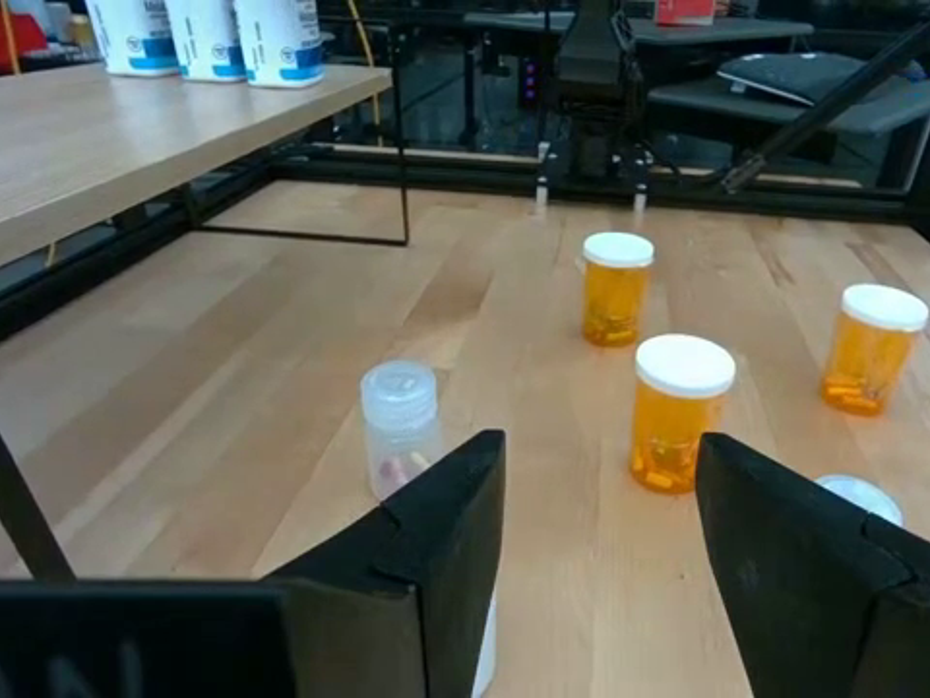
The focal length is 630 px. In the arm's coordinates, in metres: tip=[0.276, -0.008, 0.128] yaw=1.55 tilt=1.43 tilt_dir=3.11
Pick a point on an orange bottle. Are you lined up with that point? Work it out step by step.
Orange bottle: at (884, 313)
Where the gripper would land if lowered straight down: below the image
Gap right in the image ≈ 0.180 m
Gap up in the image ≈ 0.227 m
Image right, in the arm's axes = (cos(yaw), sin(yaw)) = (cos(1.55), sin(1.55)) = (0.021, 1.000)
Image up, in the arm's axes = (-sin(yaw), cos(yaw)) = (-1.000, 0.021)
Move = gap right × image right + gap up × image up = 0.180 × (0.021, 1.000) + 0.227 × (-1.000, 0.021) = (-0.223, 0.185) m
Target = tip + move = (0.276, -0.008) + (-0.223, 0.185) = (0.053, 0.177) m
Distance to move = √((-0.223)² + 0.185²) = 0.290 m
Lined up (within 0.02 m)? 0.290 ≥ 0.02, so no
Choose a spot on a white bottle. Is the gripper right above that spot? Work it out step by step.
White bottle: at (274, 55)
Where the gripper would land if lowered straight down: below the image
Gap right in the image ≈ -0.186 m
Gap up in the image ≈ 0.346 m
Image right, in the arm's axes = (cos(yaw), sin(yaw)) = (cos(1.55), sin(1.55)) = (0.021, 1.000)
Image up, in the arm's axes = (-sin(yaw), cos(yaw)) = (-1.000, 0.021)
Move = gap right × image right + gap up × image up = -0.186 × (0.021, 1.000) + 0.346 × (-1.000, 0.021) = (-0.350, -0.179) m
Target = tip + move = (0.276, -0.008) + (-0.350, -0.179) = (-0.074, -0.187) m
Distance to move = √((-0.350)² + (-0.179)²) = 0.393 m
Lined up (within 0.02 m)? 0.393 ≥ 0.02, so no
